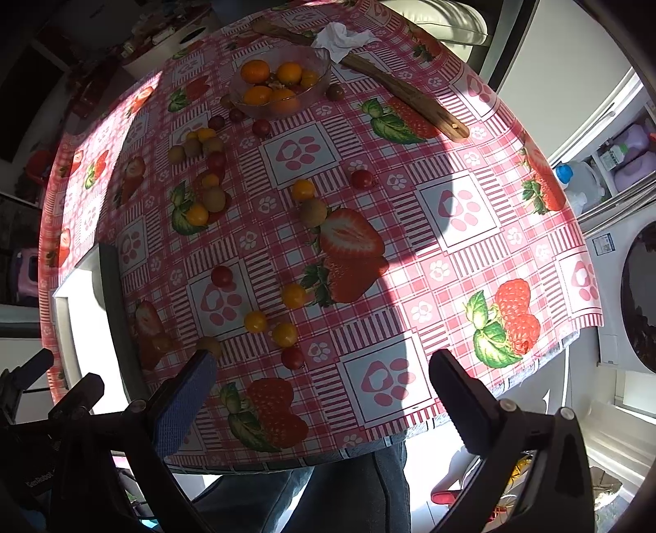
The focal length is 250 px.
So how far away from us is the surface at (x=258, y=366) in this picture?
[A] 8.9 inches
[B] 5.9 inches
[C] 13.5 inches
[A]
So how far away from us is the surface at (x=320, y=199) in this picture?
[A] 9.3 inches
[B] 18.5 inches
[A]
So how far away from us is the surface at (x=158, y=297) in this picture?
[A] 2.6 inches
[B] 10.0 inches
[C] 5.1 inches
[B]
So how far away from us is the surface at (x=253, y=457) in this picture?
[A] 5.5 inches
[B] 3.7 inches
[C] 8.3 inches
[C]
